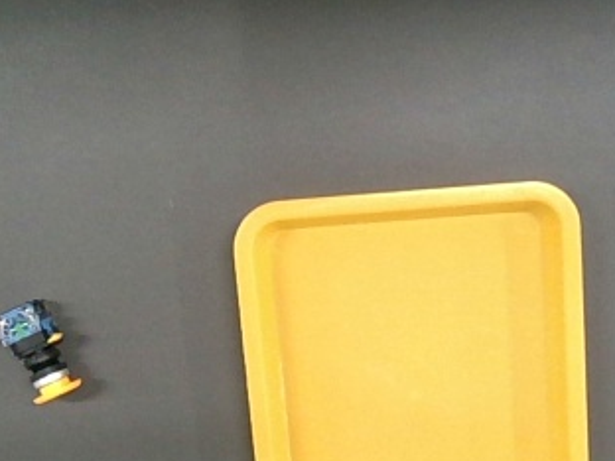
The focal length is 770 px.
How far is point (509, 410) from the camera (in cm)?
63.1
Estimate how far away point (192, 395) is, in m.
0.632
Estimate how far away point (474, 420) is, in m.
0.632
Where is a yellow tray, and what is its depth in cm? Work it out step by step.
Pixel: (414, 318)
Opposite edges: (250, 407), (584, 382)
Span in pixels = √((584 − 250)² + (407 − 382)²) = 335 px
Actual span ≈ 26.5 cm
Distance = focal length × actual span / span in pixels = 770 × 26.5 / 335 = 60.9 cm
